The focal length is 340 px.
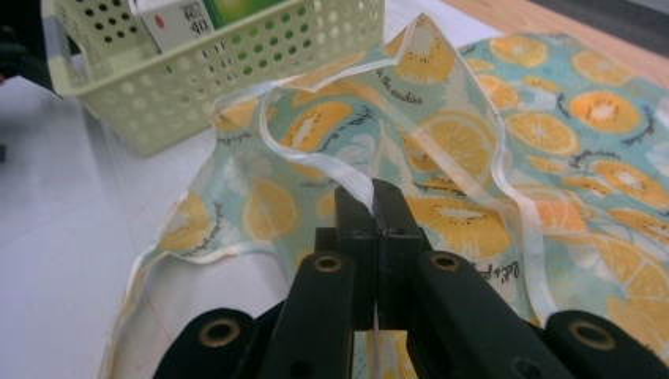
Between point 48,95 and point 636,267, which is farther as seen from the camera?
point 48,95

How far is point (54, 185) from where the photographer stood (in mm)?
302

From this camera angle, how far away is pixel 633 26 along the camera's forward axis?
4.230ft

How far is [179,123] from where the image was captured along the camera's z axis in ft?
0.98

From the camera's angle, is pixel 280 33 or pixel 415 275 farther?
pixel 280 33

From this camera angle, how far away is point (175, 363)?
5.1cm

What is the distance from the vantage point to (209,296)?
224 mm

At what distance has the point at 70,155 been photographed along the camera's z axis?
1.055ft

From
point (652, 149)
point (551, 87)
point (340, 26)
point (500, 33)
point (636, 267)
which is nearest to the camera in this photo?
point (636, 267)

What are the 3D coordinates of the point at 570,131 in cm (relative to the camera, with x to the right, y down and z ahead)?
(18.1, -4.4, 26.1)

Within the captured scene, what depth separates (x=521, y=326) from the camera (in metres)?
0.05

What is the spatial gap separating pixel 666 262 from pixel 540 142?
0.11m

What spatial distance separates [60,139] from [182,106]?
15.0 cm

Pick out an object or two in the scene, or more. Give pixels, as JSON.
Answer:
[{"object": "strap", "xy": [347, 179]}]

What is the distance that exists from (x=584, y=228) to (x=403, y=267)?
0.20 metres

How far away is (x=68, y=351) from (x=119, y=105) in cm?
17.2

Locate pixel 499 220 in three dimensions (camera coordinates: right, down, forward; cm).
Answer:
(10.8, 2.0, 22.3)

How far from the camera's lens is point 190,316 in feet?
0.71
